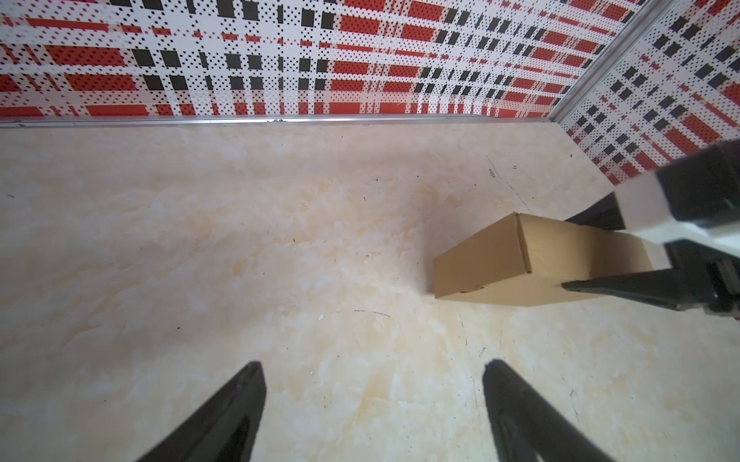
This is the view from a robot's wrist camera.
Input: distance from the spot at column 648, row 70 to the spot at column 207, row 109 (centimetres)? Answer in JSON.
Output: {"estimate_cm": 96.8}
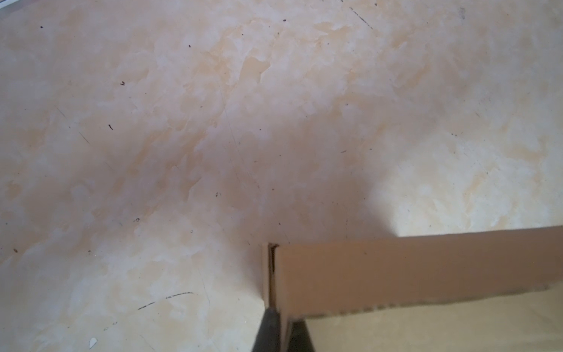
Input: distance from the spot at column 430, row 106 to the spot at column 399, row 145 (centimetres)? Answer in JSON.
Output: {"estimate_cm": 7.3}
